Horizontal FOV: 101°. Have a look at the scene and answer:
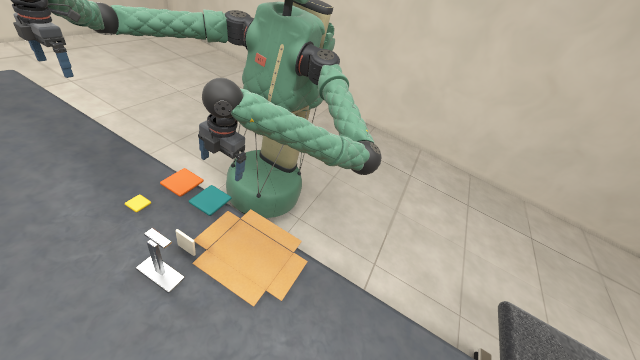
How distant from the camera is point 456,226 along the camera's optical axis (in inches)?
90.39

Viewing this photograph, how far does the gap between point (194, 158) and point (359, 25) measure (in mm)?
2080

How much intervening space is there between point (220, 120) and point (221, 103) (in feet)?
0.153

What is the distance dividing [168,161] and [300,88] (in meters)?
1.250

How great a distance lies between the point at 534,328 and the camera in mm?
1108

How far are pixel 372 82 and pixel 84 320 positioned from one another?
2976mm

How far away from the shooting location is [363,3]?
8.588 feet

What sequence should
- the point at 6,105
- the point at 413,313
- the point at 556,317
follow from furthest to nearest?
the point at 556,317
the point at 413,313
the point at 6,105

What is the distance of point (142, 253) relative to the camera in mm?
693

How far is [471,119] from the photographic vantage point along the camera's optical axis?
106.80 inches

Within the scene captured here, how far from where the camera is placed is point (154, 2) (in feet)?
11.547

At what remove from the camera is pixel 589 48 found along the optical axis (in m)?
2.082

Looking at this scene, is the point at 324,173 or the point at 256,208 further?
the point at 324,173

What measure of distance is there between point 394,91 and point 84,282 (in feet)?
9.595

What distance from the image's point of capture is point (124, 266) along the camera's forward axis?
2.163 ft

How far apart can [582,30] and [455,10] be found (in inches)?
36.91

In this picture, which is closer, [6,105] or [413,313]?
[6,105]

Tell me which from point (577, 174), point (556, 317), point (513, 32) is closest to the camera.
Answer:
point (556, 317)

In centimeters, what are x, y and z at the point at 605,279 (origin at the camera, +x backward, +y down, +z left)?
(-229.9, 85.5, -245.4)

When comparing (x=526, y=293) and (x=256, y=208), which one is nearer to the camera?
(x=256, y=208)

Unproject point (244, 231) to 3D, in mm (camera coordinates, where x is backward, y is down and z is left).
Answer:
(-813, 157, 230)

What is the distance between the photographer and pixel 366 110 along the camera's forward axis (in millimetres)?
3171

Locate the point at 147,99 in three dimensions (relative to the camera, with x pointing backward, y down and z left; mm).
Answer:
(-2462, -741, 1587)
